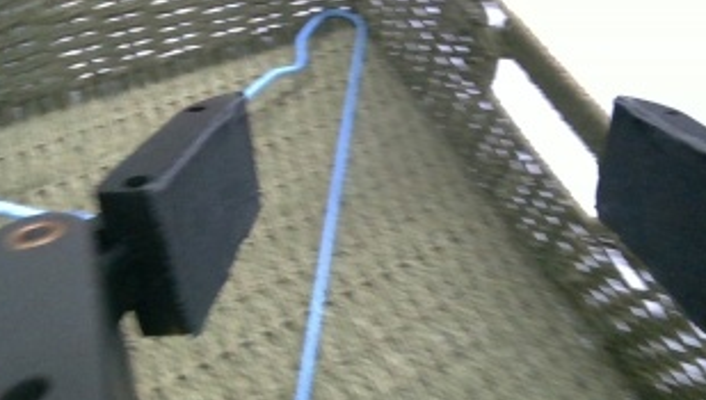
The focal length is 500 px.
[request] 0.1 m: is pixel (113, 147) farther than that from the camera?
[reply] Yep
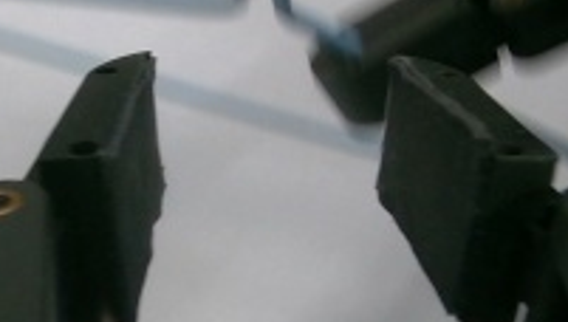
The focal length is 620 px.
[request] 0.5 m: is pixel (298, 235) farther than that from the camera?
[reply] Nope
